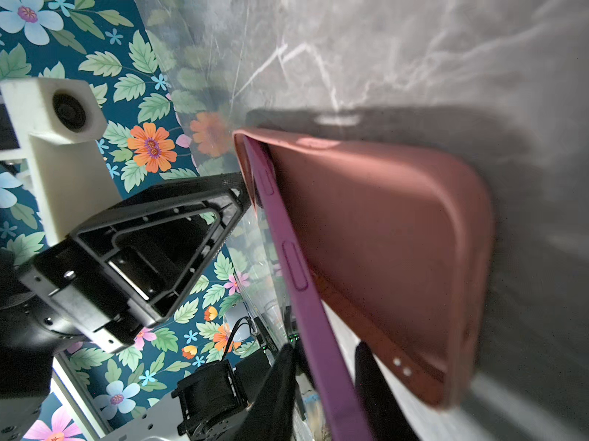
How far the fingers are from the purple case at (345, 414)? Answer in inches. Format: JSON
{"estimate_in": 1.7}
